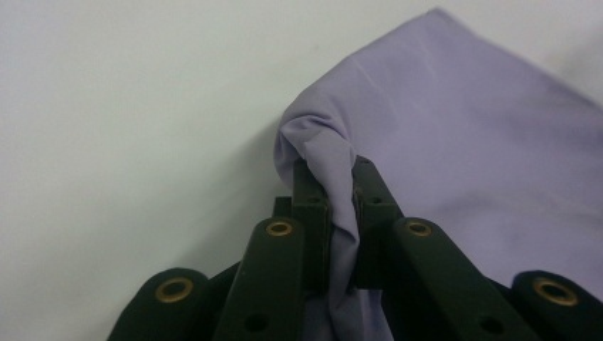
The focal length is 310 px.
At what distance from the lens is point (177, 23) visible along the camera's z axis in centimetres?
17.3

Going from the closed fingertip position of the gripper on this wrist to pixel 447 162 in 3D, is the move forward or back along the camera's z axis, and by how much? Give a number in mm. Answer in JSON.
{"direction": "forward", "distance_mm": 33}

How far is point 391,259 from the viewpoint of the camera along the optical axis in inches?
2.70

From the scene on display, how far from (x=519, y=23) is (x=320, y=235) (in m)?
0.242

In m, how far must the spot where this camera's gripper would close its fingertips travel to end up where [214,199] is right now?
0.048

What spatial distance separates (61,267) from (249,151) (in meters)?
0.080

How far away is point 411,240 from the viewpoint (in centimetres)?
6.6

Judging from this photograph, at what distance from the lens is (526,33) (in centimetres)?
21.5

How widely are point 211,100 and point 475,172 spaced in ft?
0.429

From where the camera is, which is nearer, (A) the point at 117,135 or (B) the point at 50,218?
(B) the point at 50,218

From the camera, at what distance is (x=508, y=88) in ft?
0.570

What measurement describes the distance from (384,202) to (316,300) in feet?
0.100

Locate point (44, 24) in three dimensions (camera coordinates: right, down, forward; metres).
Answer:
(-0.133, -0.076, 0.159)

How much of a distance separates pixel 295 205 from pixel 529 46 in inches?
8.85

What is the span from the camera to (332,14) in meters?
0.196

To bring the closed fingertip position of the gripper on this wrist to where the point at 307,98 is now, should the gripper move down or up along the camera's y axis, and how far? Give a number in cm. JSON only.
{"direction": "up", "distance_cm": 3.1}

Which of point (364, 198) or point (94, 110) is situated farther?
point (94, 110)

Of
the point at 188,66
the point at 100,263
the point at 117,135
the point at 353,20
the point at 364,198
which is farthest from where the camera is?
the point at 353,20

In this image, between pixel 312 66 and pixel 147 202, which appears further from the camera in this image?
pixel 312 66

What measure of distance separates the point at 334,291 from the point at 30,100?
6.09 inches

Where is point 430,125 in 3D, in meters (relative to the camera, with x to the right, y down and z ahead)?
(0.066, -0.023, 0.157)

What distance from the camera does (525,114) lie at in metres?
0.164

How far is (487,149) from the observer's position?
6.07 inches

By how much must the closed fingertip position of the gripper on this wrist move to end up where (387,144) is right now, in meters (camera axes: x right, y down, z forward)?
(0.030, -0.019, 0.030)

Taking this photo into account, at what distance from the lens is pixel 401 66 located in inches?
6.58

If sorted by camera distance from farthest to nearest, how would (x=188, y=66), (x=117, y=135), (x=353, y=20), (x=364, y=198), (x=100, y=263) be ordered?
(x=353, y=20), (x=188, y=66), (x=117, y=135), (x=100, y=263), (x=364, y=198)

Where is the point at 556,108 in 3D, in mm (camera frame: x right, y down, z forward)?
(142, -34, 169)
